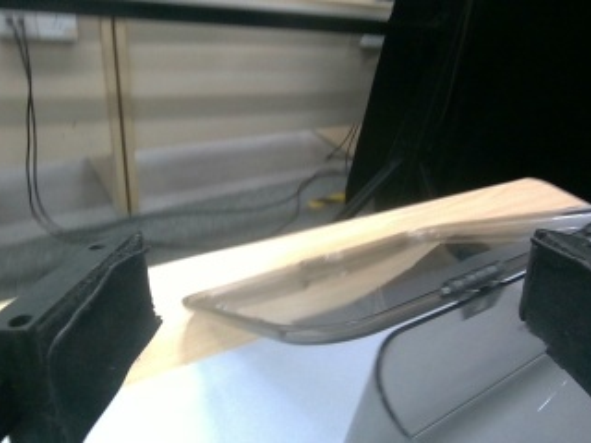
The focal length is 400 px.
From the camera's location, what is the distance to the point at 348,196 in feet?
4.88

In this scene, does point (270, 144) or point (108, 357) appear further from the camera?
point (270, 144)

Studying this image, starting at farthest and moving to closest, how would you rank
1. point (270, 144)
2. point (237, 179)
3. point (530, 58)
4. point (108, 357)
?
point (270, 144) > point (237, 179) > point (530, 58) > point (108, 357)

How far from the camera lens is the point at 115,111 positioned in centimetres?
117.0

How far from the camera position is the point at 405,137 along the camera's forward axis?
1369mm

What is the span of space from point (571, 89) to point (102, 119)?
130.7 centimetres

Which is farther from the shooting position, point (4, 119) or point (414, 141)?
point (414, 141)

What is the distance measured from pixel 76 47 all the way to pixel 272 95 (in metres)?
0.64

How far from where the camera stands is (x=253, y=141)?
1977 mm

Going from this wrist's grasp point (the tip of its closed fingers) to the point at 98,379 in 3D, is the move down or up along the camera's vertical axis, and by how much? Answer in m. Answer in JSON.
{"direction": "down", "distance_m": 0.021}

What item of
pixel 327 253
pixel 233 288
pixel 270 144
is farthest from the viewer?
pixel 270 144

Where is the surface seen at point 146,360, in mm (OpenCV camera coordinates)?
(-76, 72, 205)

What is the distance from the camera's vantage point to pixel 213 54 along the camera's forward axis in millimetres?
1247

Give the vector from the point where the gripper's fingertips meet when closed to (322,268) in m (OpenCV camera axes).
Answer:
(0.012, 0.030, 0.211)

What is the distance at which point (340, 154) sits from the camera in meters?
1.99

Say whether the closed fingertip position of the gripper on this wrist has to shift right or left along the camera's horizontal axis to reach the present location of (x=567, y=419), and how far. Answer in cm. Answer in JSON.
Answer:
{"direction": "right", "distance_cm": 13.5}

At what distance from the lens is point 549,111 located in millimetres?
1133

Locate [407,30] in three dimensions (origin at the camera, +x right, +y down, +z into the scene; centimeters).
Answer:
(31.7, -54.2, 113.3)

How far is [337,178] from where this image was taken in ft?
6.20

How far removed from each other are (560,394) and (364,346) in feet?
0.37

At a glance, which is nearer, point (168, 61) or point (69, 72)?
point (69, 72)

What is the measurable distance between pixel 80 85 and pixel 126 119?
0.16 metres

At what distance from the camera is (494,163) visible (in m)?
1.31

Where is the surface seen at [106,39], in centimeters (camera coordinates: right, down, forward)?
(-50.0, -48.1, 105.1)

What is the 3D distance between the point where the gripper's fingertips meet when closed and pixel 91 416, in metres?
0.07

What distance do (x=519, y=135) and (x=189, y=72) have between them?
40.67 inches

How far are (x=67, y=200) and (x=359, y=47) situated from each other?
1.20 metres
